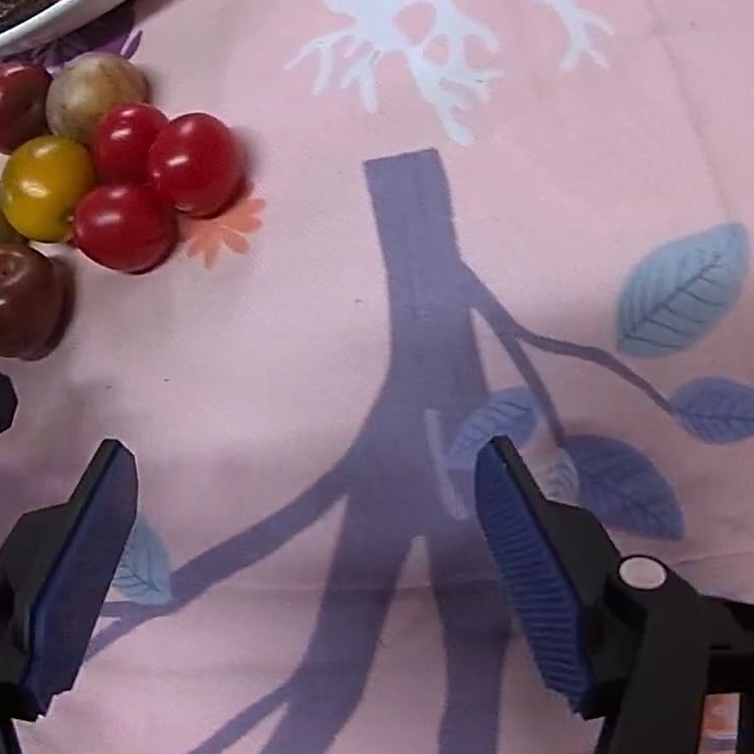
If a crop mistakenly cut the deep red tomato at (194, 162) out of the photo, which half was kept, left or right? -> right
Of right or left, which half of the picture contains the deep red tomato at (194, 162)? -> left
